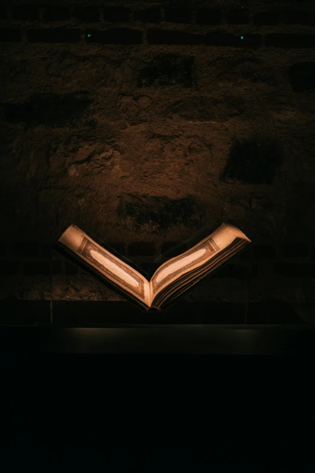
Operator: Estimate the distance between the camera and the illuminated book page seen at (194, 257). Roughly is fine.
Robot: 1.2 meters.
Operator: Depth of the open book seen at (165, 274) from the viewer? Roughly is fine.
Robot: 1.2 meters.
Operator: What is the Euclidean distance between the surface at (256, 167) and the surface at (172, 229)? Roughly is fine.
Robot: 0.2 meters.
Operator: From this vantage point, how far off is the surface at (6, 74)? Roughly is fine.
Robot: 1.3 meters.
